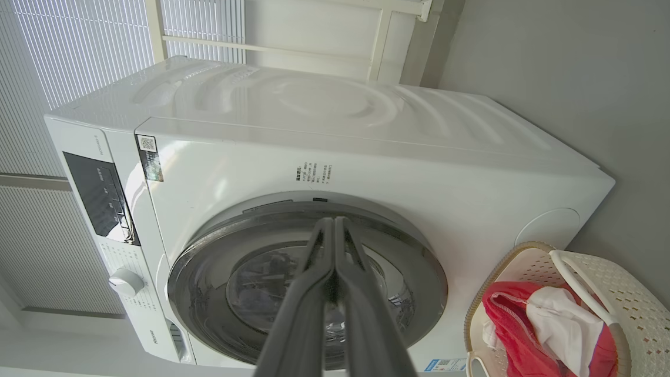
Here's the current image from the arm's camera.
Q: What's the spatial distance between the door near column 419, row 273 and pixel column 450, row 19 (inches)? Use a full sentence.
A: In the real scene, the door near column 419, row 273 and pixel column 450, row 19 are separated by 36.9 inches, point to point.
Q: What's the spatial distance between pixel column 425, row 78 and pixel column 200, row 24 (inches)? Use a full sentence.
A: In the real scene, pixel column 425, row 78 and pixel column 200, row 24 are separated by 37.1 inches, point to point.
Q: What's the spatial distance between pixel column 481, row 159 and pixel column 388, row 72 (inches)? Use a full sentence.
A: In the real scene, pixel column 481, row 159 and pixel column 388, row 72 are separated by 40.8 inches, point to point.
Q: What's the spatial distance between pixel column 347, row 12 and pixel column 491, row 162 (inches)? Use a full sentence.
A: In the real scene, pixel column 347, row 12 and pixel column 491, row 162 are separated by 41.5 inches, point to point.
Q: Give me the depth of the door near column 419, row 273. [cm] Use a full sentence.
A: Looking through the camera, the door near column 419, row 273 is about 46.2 centimeters away.
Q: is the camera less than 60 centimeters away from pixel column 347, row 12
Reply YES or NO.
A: NO.
